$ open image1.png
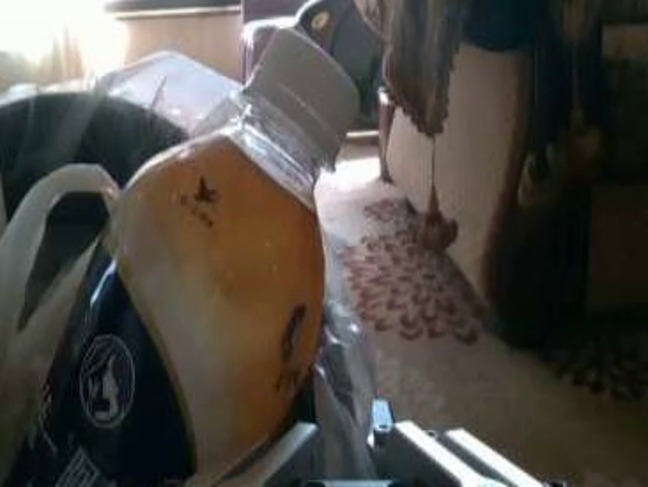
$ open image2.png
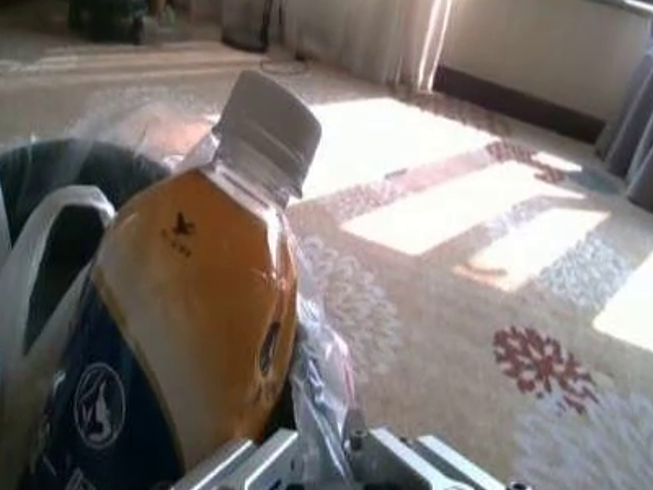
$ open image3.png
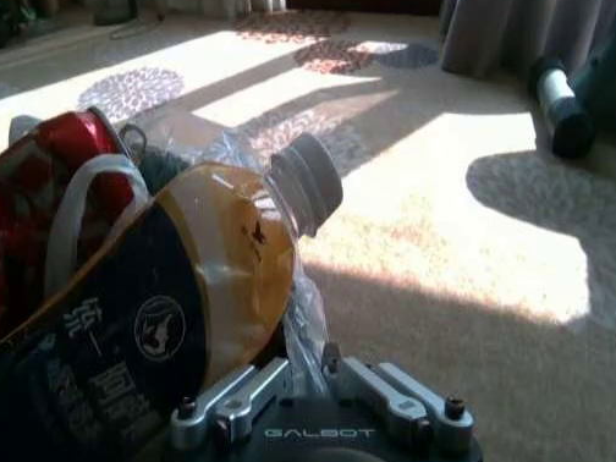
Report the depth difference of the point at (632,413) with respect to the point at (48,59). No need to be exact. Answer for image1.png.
-2.23 m
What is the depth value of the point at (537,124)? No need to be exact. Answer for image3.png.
1.08 m
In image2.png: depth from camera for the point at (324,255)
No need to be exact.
1.18 m
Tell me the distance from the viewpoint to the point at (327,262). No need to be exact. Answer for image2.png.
1.17 m
